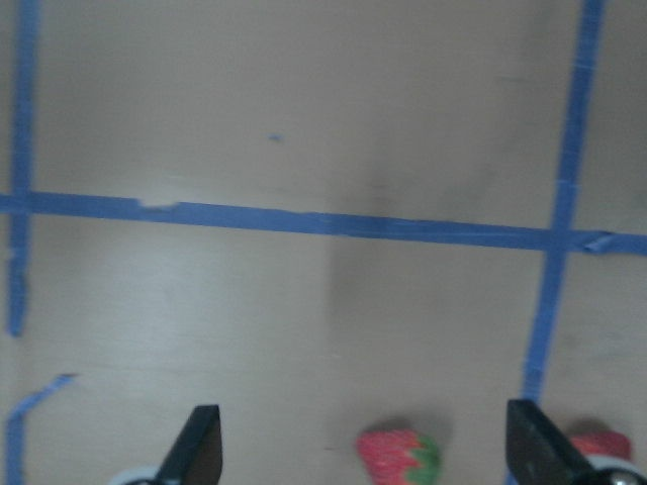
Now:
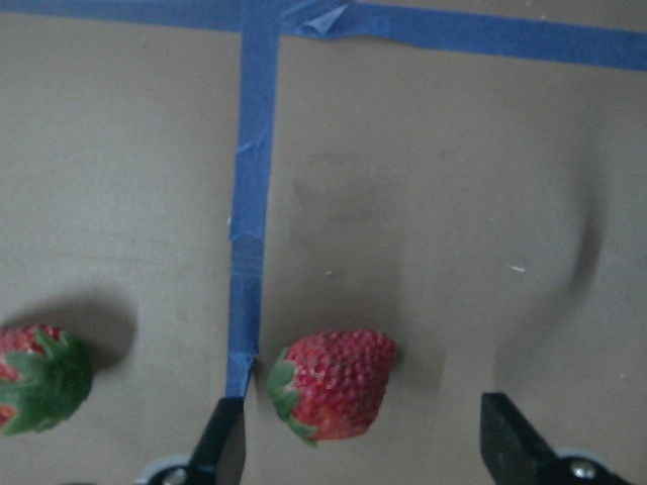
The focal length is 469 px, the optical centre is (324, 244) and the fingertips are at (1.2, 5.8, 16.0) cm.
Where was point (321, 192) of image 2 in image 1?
[586, 342]
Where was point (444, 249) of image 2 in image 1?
out of view
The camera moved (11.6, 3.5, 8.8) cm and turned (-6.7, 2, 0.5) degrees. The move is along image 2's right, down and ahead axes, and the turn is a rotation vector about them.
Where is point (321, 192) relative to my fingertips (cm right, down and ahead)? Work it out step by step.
Match in image 1: (586, 342)
Lens distortion: small
Without the rotation = (586, 342) rotated by (6.7, -2, -0.5) degrees = (561, 282)
Parallax in x = 561 − 321 = 240 px
Pixels from centre = 561 − 324 = 237 px
Depth = (focal length × move right − pixels from centre × move ahead) / parallax = (469 × 11.6 − 237 × 8.8) / 240 = (5440.4 − 2085.6) / 240 = 3354.8 / 240 = 14.0 cm
Right of the camera = (x − centre x) × depth / focal length = (321 − 324) × 14.0 / 469 = -0.1 cm
Down from the camera = (y − centre y) × depth / focal length = (192 − 244) × 14.0 / 469 = -1.6 cm
Offset = (right, down, depth) − fingertips = (-0.1, -1.6, 14.0) − (1.2, 5.8, 16.0) = (-1.3, -7.4, -2.0) cm
Between the fingers? no
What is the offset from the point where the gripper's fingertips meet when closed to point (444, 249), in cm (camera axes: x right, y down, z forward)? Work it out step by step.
Match in image 1: out of view, so can't triangulate
Depth ≈ 14.7 cm
Right of the camera = (x − centre x) × depth / focal length = (444 − 324) × 14.7 / 469 = 3.8 cm
Down from the camera = (y − centre y) × depth / focal length = (249 − 244) × 14.7 / 469 = 0.2 cm
Offset = (right, down, depth) − fingertips = (3.8, 0.2, 14.7) − (1.2, 5.8, 16.0) = (2.6, -5.6, -1.3) cm
Between the fingers? no
